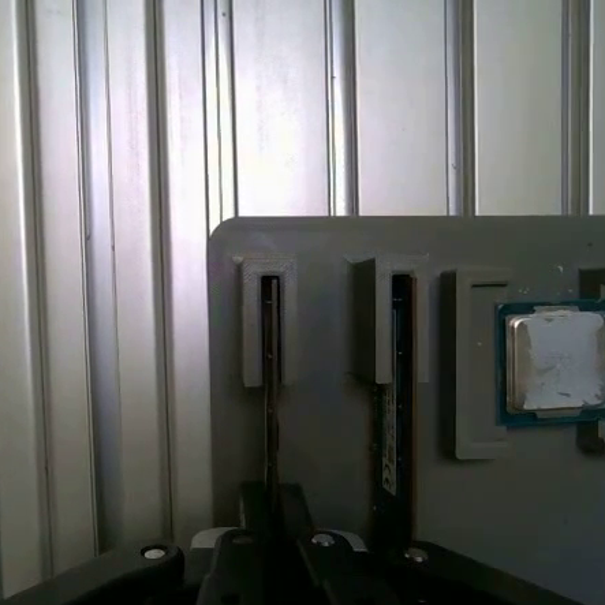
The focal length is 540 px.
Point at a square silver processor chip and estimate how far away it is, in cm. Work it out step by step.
Position in the image: (557, 369)
Edges: (556, 306), (559, 414)
Apparent size = sqrt((559 - 556)**2 + (414 - 306)**2) = 108 px
True size ~ 3.2 cm
Depth = focal length * true size / apparent size = 540 * 3.2 / 108 = 16.0 cm
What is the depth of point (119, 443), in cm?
17.3
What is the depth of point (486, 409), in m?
0.16
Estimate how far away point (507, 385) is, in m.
0.16
